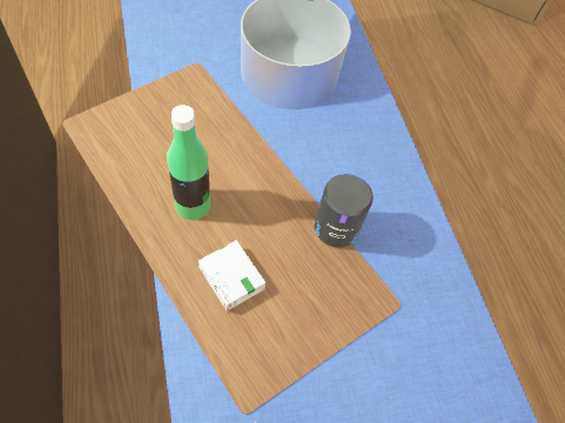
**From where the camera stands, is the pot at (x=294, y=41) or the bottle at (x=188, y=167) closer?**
The bottle is in front.

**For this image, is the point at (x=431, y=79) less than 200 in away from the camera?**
Yes

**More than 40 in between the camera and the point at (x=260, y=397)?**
No

